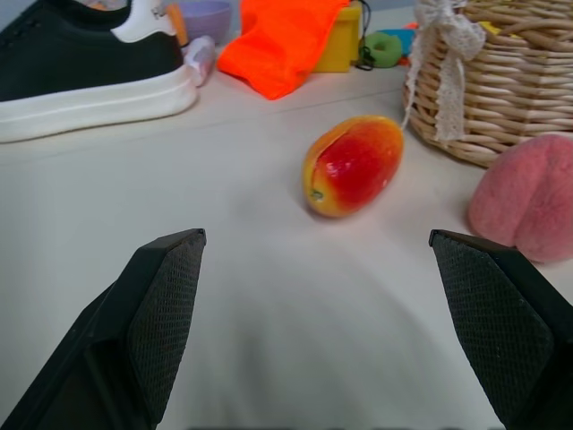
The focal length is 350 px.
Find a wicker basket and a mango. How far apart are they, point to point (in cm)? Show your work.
Wicker basket: at (517, 98), depth ≈ 23.1 cm
Mango: at (353, 161), depth ≈ 20.7 cm
Offset in the image plane ≈ 12.3 cm
Depth offset = 23.1 - 20.7 = 2.4 cm
Distance = √(offset in the image plane² + depth offset²) = √(12.3² + 2.4²) = 12.5 cm
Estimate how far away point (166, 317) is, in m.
0.07
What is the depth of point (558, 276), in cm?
19.4
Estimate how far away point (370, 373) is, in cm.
15.5
